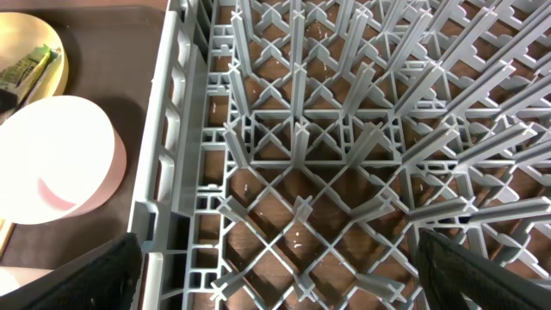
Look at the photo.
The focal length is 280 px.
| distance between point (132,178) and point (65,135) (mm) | 81 |
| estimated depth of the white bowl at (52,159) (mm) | 286 |
